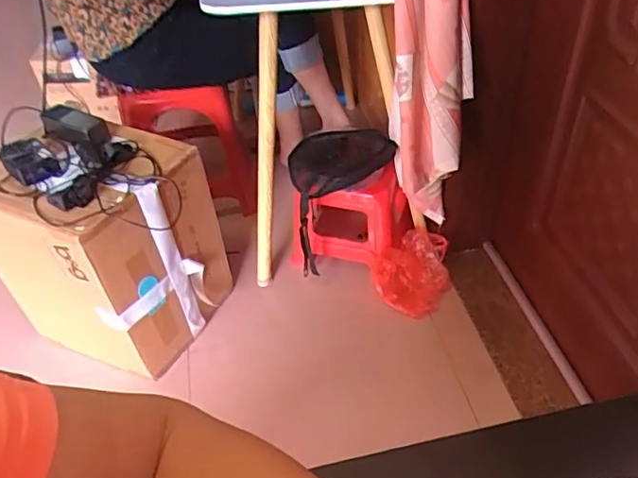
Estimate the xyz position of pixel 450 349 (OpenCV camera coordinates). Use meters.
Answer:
(0.318, 0.266, 1.284)

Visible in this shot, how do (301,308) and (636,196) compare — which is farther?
(301,308)

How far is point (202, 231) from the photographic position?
1356 mm

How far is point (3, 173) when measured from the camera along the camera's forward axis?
1.162m

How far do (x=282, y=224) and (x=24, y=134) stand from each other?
98.5 centimetres

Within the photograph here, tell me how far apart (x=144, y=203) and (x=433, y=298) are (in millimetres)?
694

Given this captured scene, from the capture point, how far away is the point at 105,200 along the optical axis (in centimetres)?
112.2

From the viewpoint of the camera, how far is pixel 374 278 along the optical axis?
143.2 cm

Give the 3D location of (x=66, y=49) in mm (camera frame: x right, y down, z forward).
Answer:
(-774, -594, 1904)

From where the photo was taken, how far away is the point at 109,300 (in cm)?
115.9

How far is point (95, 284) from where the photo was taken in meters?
1.133

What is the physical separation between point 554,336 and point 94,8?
136.0cm

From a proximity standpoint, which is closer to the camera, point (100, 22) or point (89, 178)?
point (89, 178)

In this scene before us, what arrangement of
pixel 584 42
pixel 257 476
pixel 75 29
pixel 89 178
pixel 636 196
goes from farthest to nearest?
pixel 75 29
pixel 89 178
pixel 584 42
pixel 636 196
pixel 257 476

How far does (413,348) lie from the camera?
1.332m

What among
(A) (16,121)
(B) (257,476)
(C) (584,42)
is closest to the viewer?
(B) (257,476)

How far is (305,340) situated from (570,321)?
67.8 centimetres

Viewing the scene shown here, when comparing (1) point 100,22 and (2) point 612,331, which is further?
(1) point 100,22

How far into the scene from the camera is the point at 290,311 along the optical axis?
149.2 cm

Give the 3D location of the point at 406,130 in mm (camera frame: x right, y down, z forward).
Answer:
(200, -240, 1213)

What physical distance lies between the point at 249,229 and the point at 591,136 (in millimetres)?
987

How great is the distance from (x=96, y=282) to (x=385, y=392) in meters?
0.677

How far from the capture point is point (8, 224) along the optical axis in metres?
1.146
